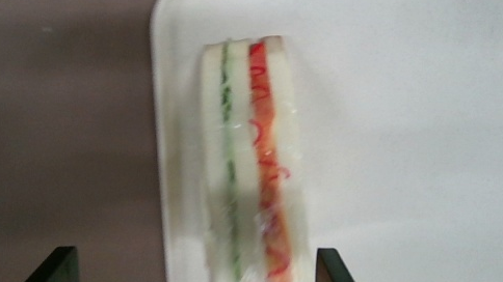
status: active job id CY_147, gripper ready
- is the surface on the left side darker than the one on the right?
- yes, it's darker
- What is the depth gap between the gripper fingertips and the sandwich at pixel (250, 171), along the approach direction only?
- 3.0 cm
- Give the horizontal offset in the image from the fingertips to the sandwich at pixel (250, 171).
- right: 2.2 cm
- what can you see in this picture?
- a wrapped sandwich with green and red layers, a white tray or board under it, a brownish-grey surface and two dark gripper tips.
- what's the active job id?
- CY_147
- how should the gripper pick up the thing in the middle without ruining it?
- close gently on its two long sides and lift slowly, since it looks soft and could squash.
